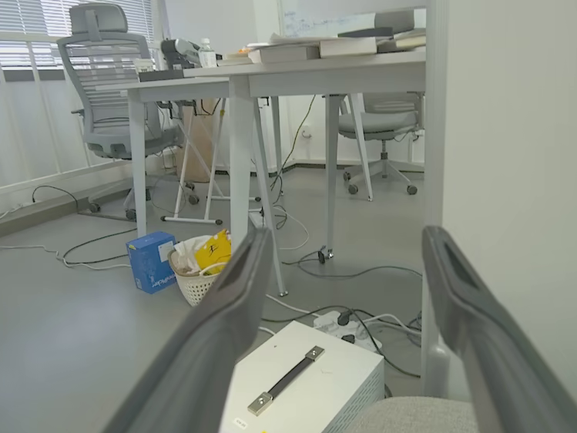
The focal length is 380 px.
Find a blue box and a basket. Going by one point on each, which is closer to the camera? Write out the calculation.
Blue box: at (149, 248), depth ≈ 139.9 cm
Basket: at (194, 283), depth ≈ 126.3 cm
Depths: 126.3 < 139.9
Answer: basket
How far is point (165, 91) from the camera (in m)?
1.191
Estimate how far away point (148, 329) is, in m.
1.221
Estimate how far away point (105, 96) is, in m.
2.135
